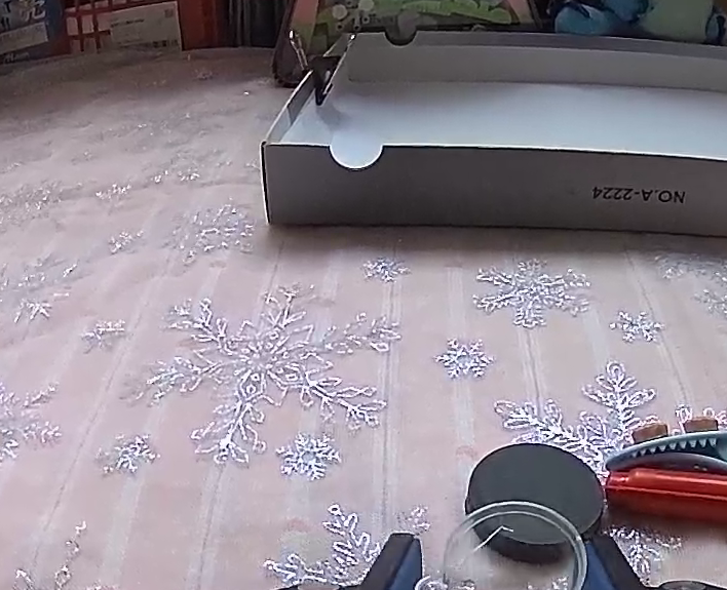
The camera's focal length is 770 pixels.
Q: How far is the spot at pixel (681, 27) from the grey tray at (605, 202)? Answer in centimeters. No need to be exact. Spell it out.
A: twenty-six centimetres
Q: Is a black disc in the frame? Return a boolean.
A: true
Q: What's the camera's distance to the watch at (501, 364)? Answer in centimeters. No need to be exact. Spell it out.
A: not in the image
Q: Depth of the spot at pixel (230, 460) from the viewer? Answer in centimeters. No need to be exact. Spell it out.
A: twenty centimetres
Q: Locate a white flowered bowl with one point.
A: not in view
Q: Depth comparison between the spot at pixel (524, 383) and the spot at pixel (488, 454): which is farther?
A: the spot at pixel (524, 383)
